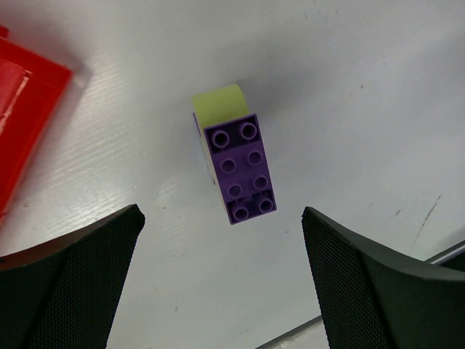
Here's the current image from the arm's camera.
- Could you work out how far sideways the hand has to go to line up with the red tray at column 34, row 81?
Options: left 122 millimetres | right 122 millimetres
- left 122 millimetres
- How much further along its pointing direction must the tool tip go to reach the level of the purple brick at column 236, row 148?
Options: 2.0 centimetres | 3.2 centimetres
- 3.2 centimetres
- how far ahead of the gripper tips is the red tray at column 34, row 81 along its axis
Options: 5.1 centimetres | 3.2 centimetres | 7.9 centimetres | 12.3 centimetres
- 7.9 centimetres
